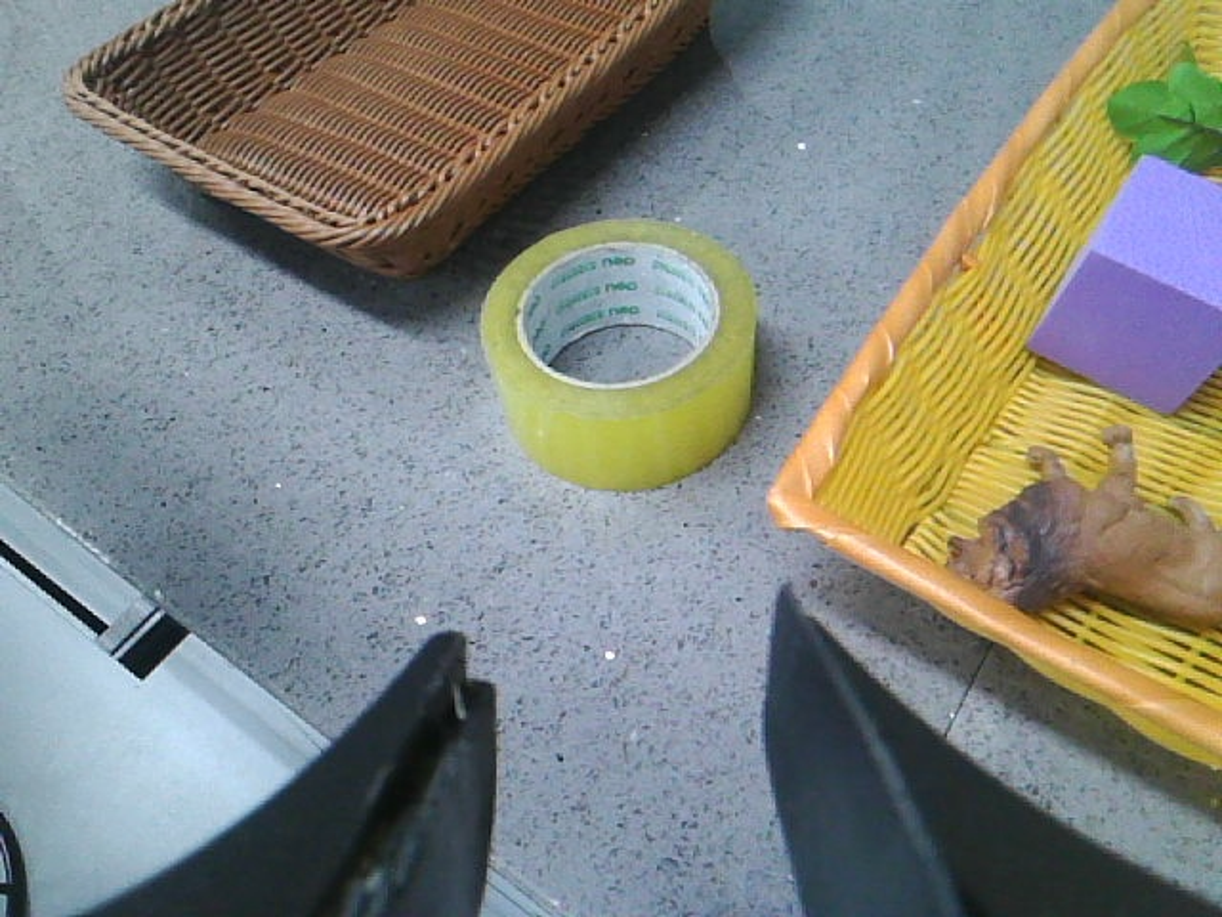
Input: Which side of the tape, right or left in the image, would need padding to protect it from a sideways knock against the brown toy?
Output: right
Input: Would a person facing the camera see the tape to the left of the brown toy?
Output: no
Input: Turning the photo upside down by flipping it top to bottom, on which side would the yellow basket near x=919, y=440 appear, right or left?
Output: right
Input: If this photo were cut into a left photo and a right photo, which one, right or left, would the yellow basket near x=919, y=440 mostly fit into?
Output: right
